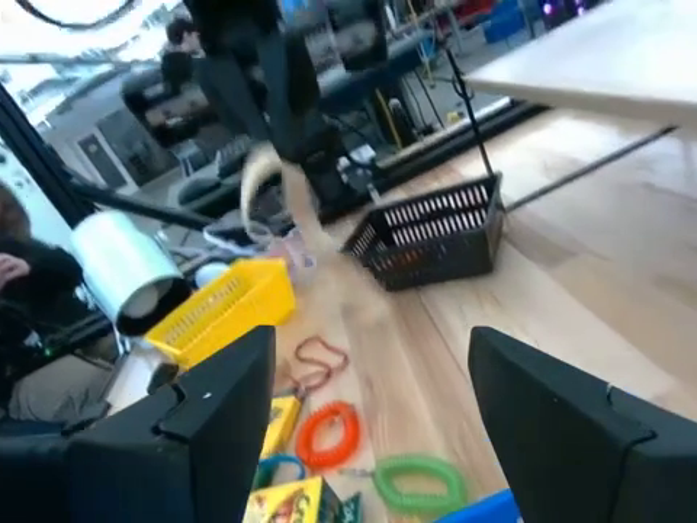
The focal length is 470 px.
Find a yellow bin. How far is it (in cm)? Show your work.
Pixel: (246, 299)
Endpoints: (153, 344), (288, 277)
Size in pixels = sqrt((288 - 153)^2 + (344 - 277)^2) = 151 px
Physical size ≈ 17.6 cm
Distance from the camera = focal length * physical size / size in pixels = 470 * 17.6 / 151 = 54.8 cm
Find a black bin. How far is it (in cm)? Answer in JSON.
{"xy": [423, 241], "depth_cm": 43.6}
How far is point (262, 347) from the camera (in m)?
0.091
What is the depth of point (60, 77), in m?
3.887
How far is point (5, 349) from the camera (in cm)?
81.8
